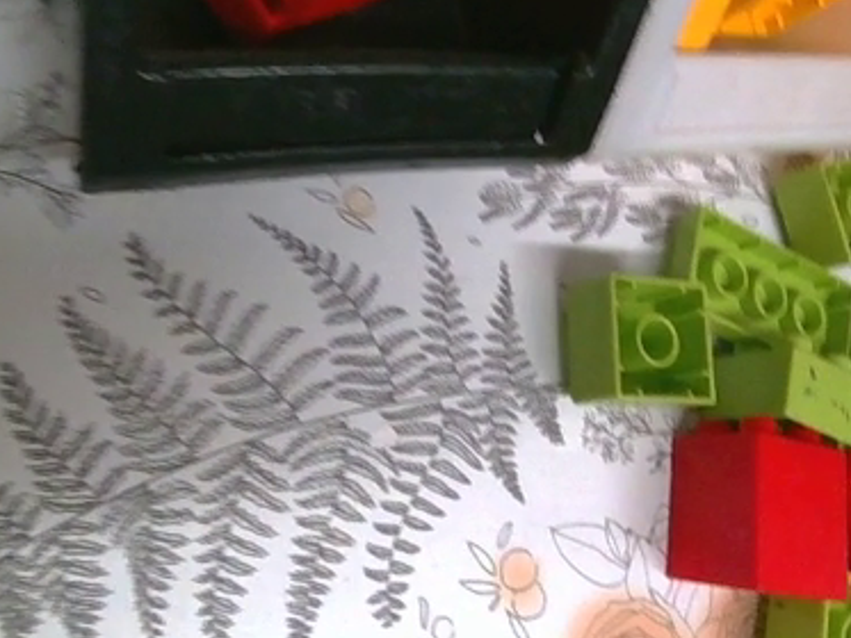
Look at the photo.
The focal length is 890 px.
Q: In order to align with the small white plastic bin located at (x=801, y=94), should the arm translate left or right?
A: Right.
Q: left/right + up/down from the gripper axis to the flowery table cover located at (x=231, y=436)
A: Left: 3.9 cm; down: 5.1 cm.
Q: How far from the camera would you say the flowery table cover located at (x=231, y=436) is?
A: 19.7 cm.
